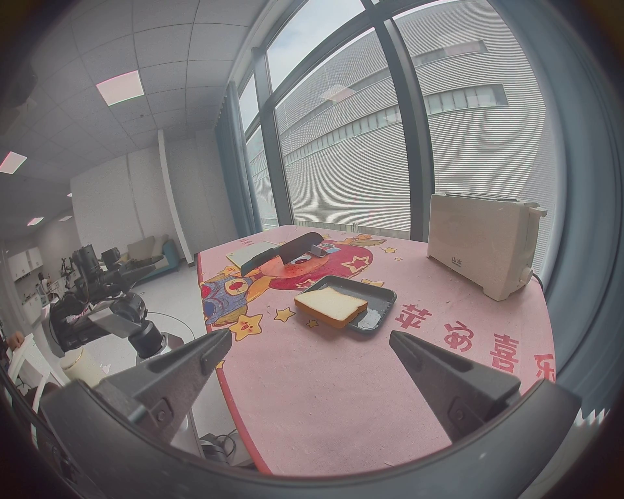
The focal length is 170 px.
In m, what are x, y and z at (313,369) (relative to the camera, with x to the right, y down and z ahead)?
(0.001, 0.143, 0.174)

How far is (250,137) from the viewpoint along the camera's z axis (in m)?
2.14

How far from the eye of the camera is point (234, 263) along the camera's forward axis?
57.0cm

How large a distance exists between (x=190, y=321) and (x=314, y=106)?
227.5 cm

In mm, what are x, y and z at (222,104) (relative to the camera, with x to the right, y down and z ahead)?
(-1533, -2480, 2111)

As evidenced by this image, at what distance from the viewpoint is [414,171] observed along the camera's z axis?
0.64 m

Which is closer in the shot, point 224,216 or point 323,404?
point 323,404

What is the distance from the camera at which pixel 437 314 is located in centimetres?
21.0

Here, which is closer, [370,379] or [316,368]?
[370,379]

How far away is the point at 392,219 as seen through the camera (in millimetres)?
926

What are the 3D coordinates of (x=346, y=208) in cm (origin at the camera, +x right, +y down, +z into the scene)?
(24.7, -30.1, 120.2)

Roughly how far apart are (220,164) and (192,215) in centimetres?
126.6

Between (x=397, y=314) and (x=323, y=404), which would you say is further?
(x=397, y=314)

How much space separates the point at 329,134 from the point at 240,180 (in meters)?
1.58

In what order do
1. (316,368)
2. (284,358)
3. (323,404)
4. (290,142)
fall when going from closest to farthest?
1. (323,404)
2. (316,368)
3. (284,358)
4. (290,142)

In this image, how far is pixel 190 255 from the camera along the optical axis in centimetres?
307.2

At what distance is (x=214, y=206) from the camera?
11.046ft

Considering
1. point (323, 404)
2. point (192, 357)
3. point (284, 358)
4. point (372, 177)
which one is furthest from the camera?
point (372, 177)

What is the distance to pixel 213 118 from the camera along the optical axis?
2.50 metres

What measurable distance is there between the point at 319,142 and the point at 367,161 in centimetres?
48.6

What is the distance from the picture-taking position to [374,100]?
71.2 centimetres

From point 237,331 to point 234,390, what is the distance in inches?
4.32

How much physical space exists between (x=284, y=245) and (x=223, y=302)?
0.22 m
